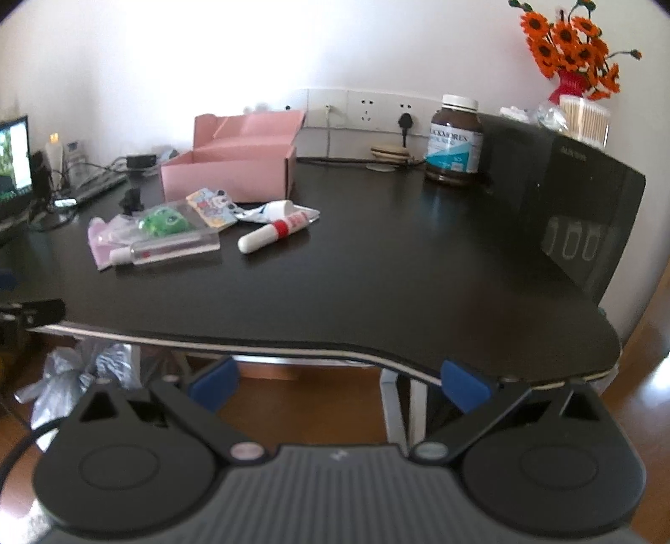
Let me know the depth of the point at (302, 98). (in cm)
About 60.2cm.
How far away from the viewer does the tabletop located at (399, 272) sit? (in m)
About 0.258m.
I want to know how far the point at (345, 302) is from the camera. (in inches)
About 8.6in.
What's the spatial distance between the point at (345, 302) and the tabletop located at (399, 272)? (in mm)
About 64mm.
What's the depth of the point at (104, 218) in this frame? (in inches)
About 13.9in.
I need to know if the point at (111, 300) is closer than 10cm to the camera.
No.
